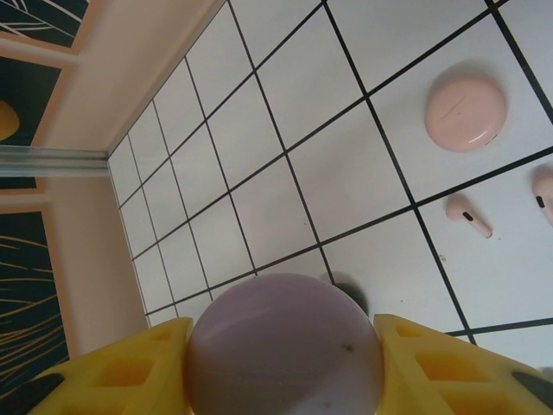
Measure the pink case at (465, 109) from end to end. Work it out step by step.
Physical size ≈ 5.0 cm
Opposite edges: (465, 75), (465, 151)
Apparent size = 151 − 75 = 76 px
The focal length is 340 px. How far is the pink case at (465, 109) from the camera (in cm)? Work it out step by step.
Depth = focal length × physical size / apparent size = 340 × 5.0 / 76 = 22.4 cm
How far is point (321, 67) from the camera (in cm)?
31.4
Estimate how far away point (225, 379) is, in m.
0.07
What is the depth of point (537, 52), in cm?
20.9
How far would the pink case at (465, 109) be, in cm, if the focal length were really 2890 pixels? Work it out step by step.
Depth = focal length × physical size / apparent size = 2890 × 5.0 / 76 = 190.1 cm
